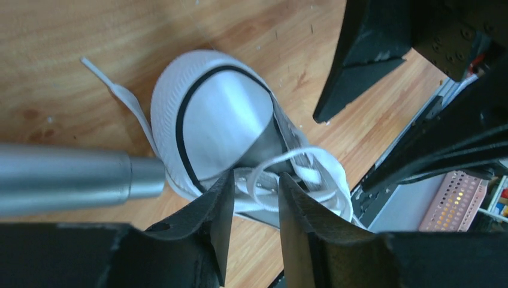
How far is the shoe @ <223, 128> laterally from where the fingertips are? Left by 0.018 m.
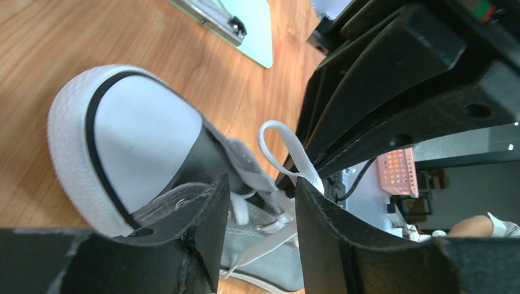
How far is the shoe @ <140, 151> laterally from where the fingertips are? Left by 0.056 m.
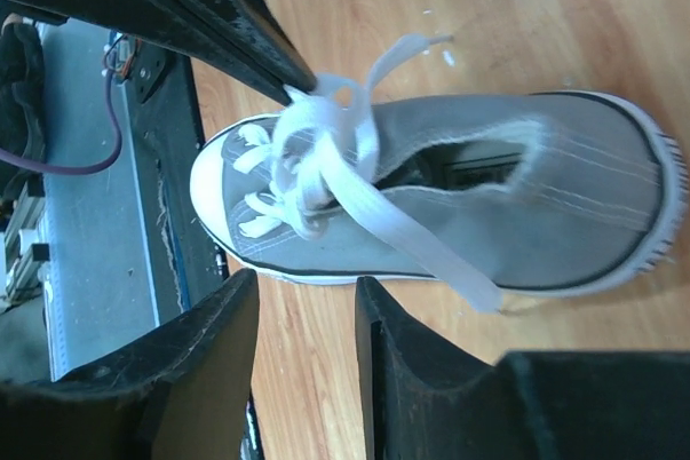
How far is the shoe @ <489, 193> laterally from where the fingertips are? Right by 0.048 m.
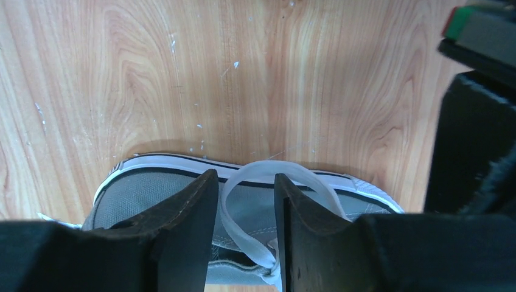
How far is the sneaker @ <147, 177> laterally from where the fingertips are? Left by 0.057 m.
